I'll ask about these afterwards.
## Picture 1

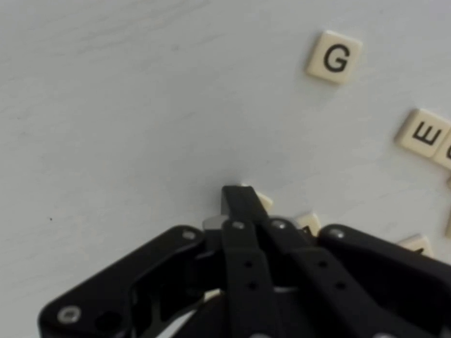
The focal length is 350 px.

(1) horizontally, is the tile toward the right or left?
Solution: right
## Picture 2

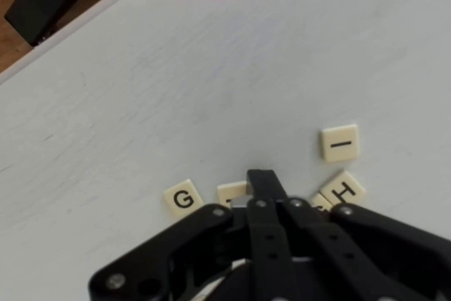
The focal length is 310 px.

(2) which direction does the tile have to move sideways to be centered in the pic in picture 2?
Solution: left
